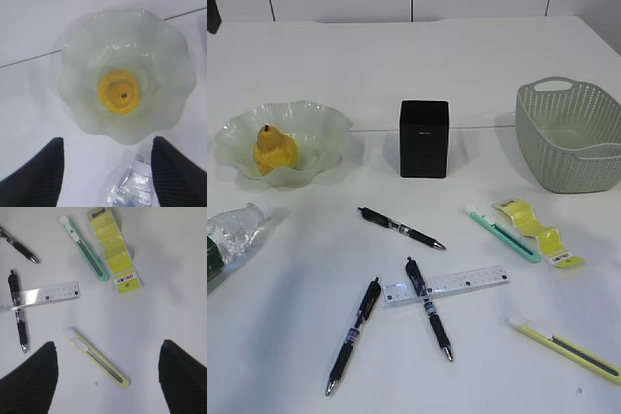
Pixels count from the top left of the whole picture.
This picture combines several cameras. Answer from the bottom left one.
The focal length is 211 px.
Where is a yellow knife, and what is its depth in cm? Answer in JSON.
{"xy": [97, 357], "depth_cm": 33.2}
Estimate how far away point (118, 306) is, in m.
0.335
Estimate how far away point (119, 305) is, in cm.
33.4
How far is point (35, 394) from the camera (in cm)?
8.7
